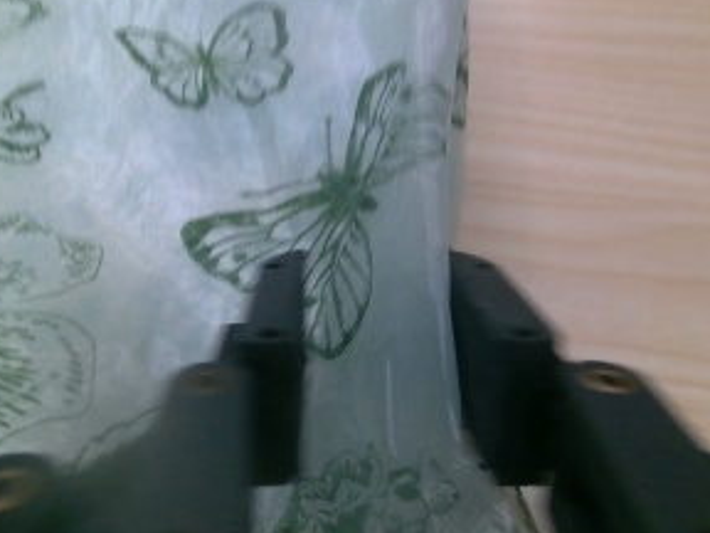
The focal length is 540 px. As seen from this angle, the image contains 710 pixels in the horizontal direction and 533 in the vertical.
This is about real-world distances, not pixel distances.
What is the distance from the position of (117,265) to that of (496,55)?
0.143 m

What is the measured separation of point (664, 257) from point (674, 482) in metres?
0.106

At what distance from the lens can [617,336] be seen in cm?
13.0

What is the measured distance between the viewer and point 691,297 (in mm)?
138

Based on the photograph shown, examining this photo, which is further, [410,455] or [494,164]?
[494,164]

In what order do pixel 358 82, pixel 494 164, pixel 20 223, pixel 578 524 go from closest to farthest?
pixel 578 524 → pixel 20 223 → pixel 358 82 → pixel 494 164

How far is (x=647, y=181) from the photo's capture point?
15.8cm

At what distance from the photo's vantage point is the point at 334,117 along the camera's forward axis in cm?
12.6

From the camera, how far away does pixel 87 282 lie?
102mm

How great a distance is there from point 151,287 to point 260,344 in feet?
0.142

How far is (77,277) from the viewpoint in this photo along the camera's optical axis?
101 millimetres

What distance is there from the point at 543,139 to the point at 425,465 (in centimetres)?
11.4

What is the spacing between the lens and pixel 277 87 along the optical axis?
0.131 m

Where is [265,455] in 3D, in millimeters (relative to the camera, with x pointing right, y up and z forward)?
(-13, -27, 75)

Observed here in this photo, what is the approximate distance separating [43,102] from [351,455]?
0.114m

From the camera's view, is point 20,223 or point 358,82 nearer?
point 20,223

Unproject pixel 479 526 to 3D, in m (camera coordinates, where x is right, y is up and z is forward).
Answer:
(0.019, -0.040, 0.083)

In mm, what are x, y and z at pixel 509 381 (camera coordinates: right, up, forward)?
(21, -15, 73)

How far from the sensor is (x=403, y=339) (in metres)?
0.095

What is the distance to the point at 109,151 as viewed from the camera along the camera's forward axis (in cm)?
12.3

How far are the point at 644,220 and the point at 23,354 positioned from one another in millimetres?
152

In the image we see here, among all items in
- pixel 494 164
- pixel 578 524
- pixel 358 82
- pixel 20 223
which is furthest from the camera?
pixel 494 164
